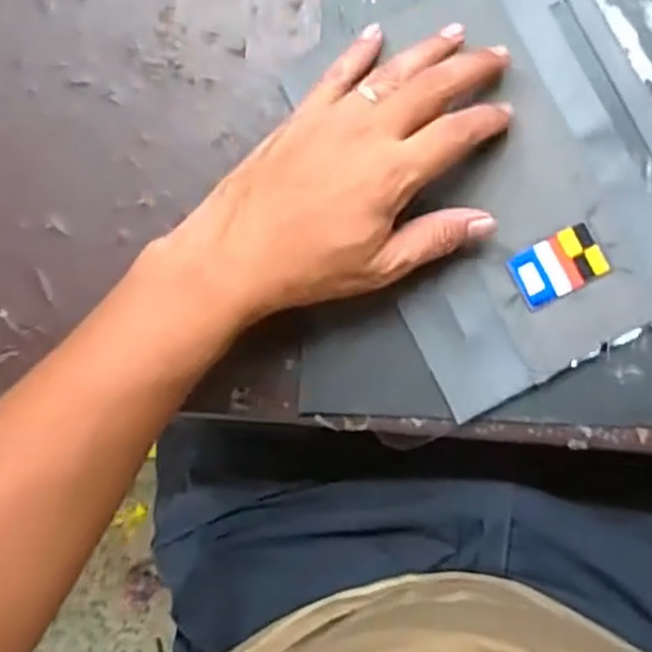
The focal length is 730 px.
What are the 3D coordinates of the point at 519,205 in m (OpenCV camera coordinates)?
(0.107, -0.067, 0.379)

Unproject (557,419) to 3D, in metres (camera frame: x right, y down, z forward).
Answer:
(0.127, 0.048, 0.385)

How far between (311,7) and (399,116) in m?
0.113

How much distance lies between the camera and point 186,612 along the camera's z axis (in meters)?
0.520

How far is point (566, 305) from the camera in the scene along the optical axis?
1.232ft

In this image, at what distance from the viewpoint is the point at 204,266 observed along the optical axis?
1.098 feet

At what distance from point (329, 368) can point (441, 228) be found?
0.337 ft

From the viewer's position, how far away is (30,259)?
1.437ft

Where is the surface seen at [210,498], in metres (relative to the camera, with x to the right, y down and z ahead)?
(-0.074, 0.116, 0.551)

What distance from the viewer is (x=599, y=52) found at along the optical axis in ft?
1.205

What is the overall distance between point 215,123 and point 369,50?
98mm

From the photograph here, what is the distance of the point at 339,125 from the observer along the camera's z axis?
337 mm

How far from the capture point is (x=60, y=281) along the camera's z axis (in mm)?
435

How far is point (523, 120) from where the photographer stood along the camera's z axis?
0.375 metres

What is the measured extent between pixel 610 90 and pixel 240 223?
0.691ft

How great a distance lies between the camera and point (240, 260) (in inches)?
13.12
